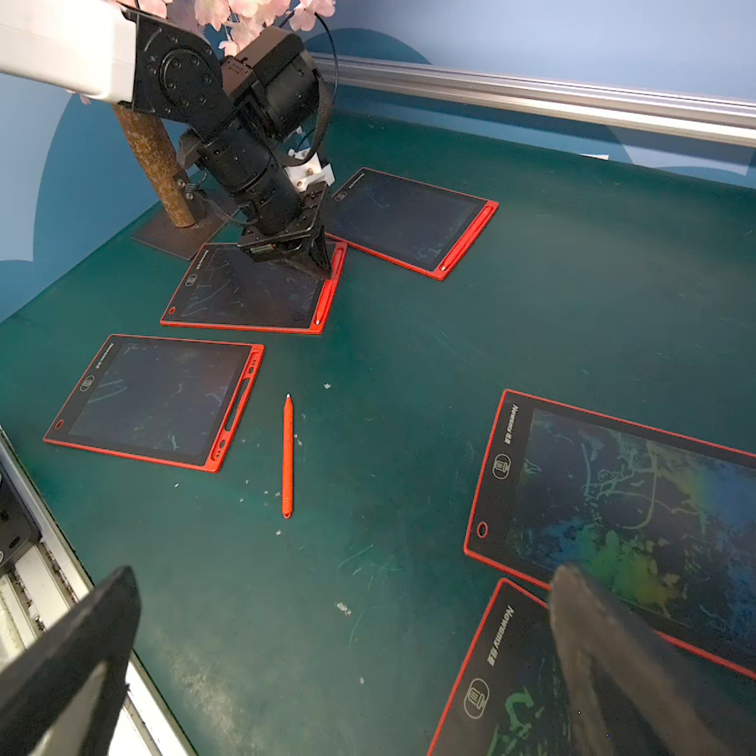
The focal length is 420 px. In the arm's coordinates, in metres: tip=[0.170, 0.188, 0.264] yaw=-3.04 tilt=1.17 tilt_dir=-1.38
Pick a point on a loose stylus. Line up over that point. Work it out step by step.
Loose stylus: pixel (287, 455)
Spot straight below the gripper: (411, 688)
Error right in the picture ≈ -0.099 m
Error up in the picture ≈ 0.168 m
Picture right, in the arm's axes = (cos(yaw), sin(yaw)) = (cos(-3.04), sin(-3.04)) = (-0.995, -0.101)
Picture up, in the arm's axes = (-sin(yaw), cos(yaw)) = (0.101, -0.995)
Move = error right × picture right + error up × picture up = -0.099 × (-0.995, -0.101) + 0.168 × (0.101, -0.995) = (0.115, -0.157) m
New position = tip + move = (0.170, 0.188) + (0.115, -0.157) = (0.285, 0.031) m
Length of the move = √(0.115² + (-0.157)²) = 0.195 m
Lined up before moving (within 0.02 m)? 0.195 ≥ 0.02, so no
